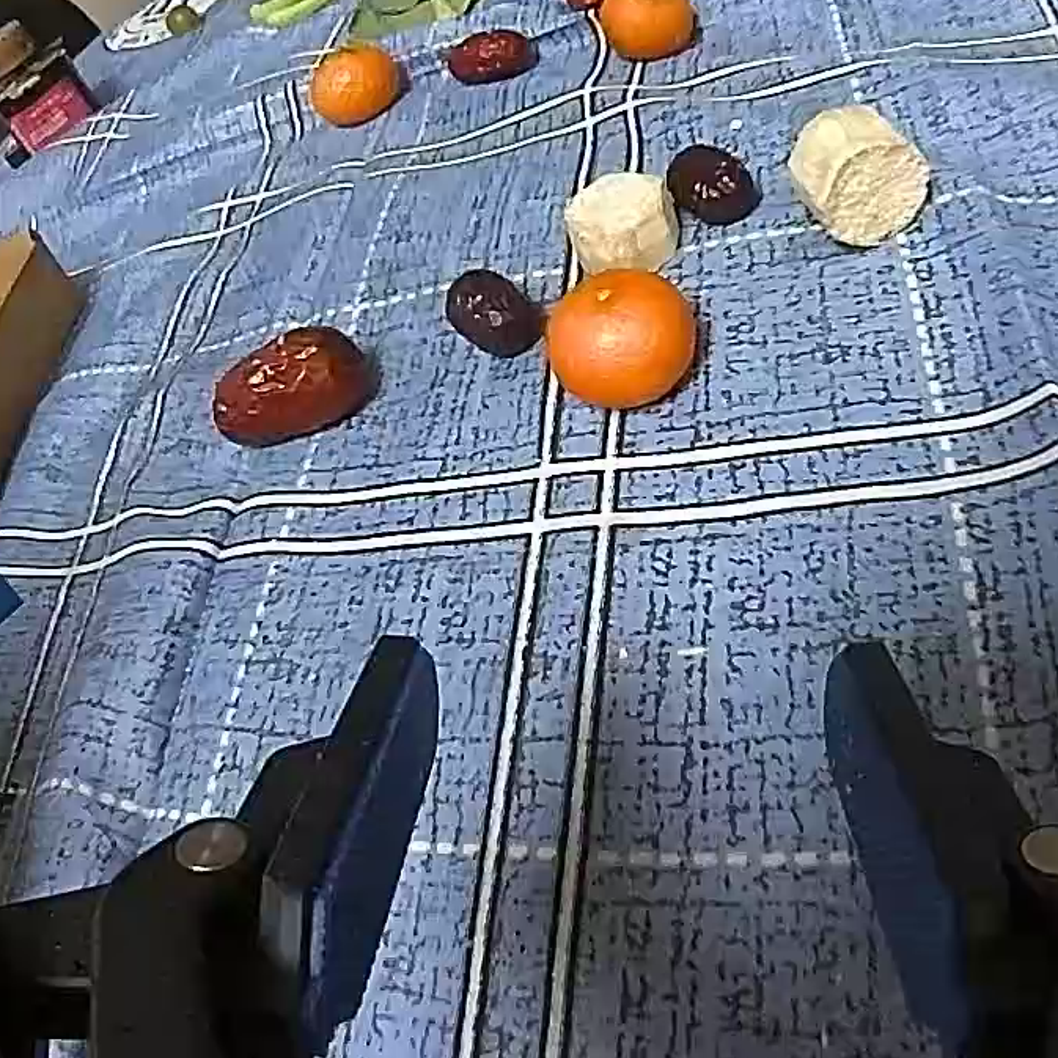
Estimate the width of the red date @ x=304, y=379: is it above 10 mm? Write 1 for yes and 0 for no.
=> 1
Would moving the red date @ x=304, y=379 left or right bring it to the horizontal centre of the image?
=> right
